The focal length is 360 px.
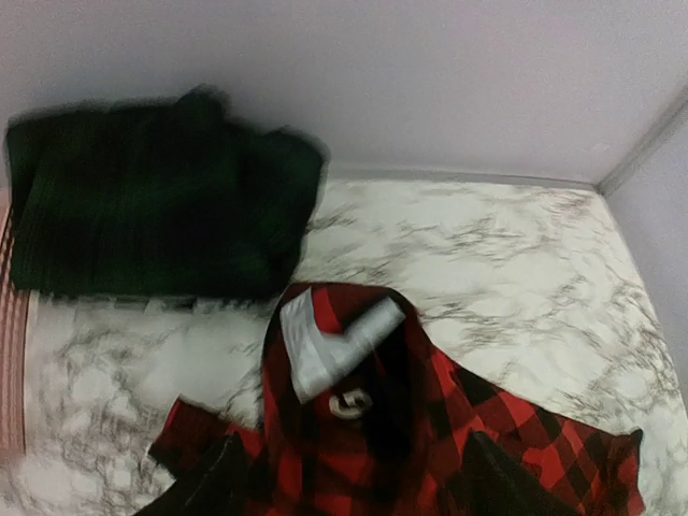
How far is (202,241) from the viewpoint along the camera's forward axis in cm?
28.8

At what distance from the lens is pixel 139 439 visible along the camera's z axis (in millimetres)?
284

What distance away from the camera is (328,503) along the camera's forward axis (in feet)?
0.883

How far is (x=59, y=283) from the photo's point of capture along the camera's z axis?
0.854 ft

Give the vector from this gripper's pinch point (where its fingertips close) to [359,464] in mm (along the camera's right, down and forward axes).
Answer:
(7, 126, 199)

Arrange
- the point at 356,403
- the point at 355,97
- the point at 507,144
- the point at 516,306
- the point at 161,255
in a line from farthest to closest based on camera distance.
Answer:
the point at 507,144 > the point at 516,306 > the point at 355,97 > the point at 356,403 > the point at 161,255

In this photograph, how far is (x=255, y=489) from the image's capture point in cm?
28.1

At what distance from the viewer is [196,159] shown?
29.7 cm

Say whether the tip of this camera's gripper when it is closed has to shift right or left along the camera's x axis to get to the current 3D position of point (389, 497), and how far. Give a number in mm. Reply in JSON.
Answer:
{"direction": "right", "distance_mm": 34}

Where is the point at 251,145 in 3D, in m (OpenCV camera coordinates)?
(-0.100, -0.119, 0.340)

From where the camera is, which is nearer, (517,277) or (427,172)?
(517,277)

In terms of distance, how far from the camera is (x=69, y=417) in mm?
273

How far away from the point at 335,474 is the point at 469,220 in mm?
367

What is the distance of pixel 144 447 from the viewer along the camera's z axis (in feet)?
0.921

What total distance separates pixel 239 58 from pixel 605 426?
0.631 meters

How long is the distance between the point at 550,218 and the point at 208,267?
51.7 cm

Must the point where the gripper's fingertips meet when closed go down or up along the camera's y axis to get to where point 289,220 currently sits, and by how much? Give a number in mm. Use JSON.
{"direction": "up", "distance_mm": 95}

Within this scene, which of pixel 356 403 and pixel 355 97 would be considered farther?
pixel 355 97

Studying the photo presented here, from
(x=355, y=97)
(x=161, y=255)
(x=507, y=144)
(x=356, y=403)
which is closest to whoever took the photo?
(x=161, y=255)

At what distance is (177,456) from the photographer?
270 mm

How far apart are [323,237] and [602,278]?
1.490 ft

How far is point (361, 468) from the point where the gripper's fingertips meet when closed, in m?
0.236

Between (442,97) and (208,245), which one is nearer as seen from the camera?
(208,245)

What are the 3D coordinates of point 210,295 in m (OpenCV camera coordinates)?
(-0.126, 0.027, 0.307)

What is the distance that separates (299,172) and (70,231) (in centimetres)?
23.4

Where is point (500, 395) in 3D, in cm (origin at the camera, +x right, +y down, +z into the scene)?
(16.2, 14.1, 35.4)

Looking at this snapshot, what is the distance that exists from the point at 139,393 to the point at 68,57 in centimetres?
35.4
